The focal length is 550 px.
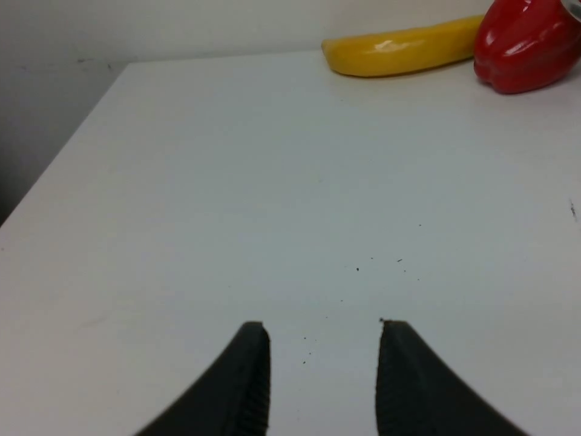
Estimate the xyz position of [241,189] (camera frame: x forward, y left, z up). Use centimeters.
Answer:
(39.1, 3.5, 2.0)

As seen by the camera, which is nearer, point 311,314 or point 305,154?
point 311,314

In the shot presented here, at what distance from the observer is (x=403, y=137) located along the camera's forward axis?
0.414 metres

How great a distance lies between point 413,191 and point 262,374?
28.0cm

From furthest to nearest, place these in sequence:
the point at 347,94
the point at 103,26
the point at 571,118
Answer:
1. the point at 103,26
2. the point at 347,94
3. the point at 571,118

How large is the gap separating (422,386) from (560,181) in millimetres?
310

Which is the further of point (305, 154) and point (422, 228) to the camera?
point (305, 154)

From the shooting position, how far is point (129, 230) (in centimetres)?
37.1

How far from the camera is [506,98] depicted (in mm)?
439

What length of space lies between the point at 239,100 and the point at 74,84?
0.221m

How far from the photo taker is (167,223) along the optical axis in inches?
14.63

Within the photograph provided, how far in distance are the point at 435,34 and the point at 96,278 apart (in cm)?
33.6

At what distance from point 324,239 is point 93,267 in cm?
14.5

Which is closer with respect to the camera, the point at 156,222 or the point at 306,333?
the point at 306,333

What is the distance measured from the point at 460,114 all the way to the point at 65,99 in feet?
1.406

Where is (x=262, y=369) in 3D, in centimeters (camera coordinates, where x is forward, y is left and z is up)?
(10.1, 0.5, -2.8)

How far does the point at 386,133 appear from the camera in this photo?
42.1cm

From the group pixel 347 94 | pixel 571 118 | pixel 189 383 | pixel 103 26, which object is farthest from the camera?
pixel 103 26

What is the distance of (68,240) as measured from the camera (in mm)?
372

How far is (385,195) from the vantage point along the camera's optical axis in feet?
1.195

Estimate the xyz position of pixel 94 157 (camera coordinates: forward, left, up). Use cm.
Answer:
(45.0, 15.7, 4.9)

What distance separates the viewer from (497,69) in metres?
0.422

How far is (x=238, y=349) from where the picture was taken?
0.330 feet
